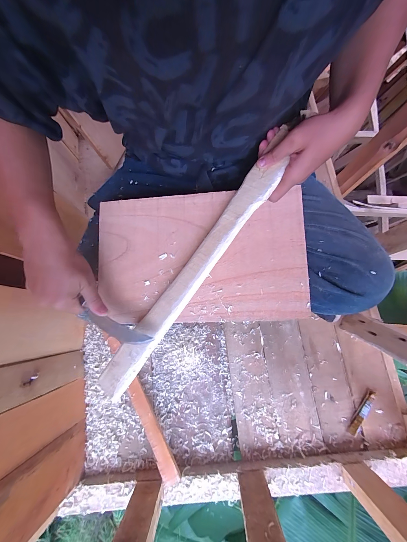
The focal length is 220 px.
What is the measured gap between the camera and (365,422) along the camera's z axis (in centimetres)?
48.2

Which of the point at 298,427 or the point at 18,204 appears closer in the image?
the point at 18,204

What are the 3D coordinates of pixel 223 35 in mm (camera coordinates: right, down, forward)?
(16, -197, 187)

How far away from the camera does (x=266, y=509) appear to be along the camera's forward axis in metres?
0.357

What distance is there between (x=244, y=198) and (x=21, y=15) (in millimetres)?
273

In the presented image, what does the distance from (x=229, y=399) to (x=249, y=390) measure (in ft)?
0.161

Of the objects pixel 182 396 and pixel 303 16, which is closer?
pixel 303 16

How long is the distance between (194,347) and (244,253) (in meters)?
0.291

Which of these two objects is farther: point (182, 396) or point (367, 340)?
point (182, 396)

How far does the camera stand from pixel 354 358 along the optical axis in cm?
51.5

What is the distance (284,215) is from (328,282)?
0.395ft

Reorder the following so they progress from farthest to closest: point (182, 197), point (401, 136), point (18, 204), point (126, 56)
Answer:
point (401, 136) → point (182, 197) → point (18, 204) → point (126, 56)

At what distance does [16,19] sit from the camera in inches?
7.12

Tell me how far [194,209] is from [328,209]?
225 mm

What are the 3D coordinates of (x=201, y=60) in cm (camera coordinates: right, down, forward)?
(-0.2, -19.4, 20.5)

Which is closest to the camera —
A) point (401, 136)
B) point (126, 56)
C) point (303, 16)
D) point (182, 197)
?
point (303, 16)

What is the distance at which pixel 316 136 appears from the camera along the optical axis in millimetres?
283

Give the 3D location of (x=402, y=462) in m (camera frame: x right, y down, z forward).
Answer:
(0.385, 0.372, 0.431)

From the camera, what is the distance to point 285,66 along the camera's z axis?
21.6 centimetres

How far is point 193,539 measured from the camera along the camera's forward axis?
1576 mm

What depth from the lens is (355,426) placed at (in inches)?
18.63

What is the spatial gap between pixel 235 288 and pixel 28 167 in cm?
32.6

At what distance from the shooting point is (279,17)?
175 millimetres
